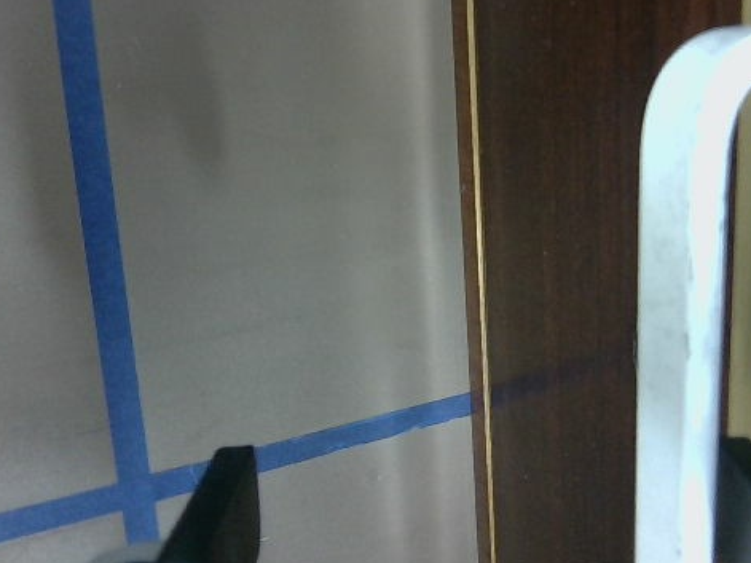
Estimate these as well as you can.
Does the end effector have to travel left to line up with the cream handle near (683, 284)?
No
